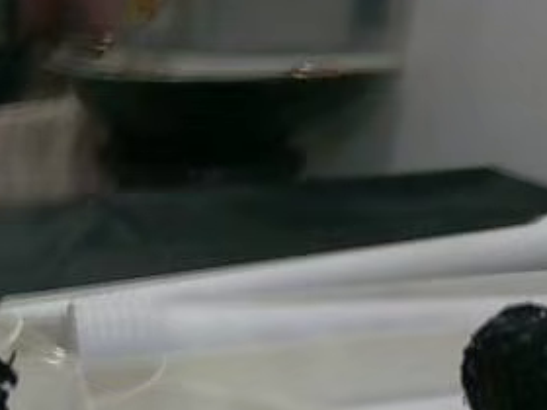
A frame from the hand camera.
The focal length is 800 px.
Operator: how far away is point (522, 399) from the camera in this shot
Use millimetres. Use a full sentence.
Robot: The depth of point (522, 399) is 92 mm.
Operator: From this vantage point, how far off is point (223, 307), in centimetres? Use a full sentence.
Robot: The range from the camera to point (223, 307) is 35.2 cm.
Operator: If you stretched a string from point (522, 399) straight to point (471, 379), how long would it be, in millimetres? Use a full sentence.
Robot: The distance from point (522, 399) to point (471, 379) is 16 mm.
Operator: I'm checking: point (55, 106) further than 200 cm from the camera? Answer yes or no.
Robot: no
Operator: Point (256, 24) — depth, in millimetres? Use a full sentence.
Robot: The distance between the lens and point (256, 24) is 883 mm.
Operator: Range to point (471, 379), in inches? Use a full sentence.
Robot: From where the picture was taken, point (471, 379) is about 4.2 in away.
